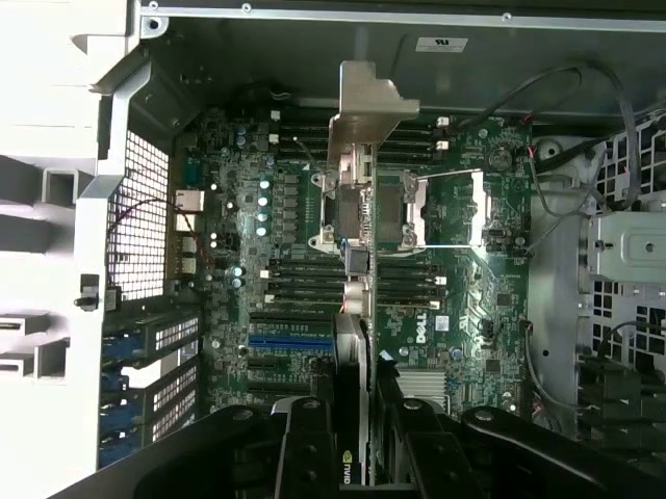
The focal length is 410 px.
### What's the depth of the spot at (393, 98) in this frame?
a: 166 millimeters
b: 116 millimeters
b

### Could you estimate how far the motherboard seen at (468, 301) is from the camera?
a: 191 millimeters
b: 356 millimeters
b

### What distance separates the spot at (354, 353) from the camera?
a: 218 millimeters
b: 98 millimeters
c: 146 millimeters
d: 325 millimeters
c

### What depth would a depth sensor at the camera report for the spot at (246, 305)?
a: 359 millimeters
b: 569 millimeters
a

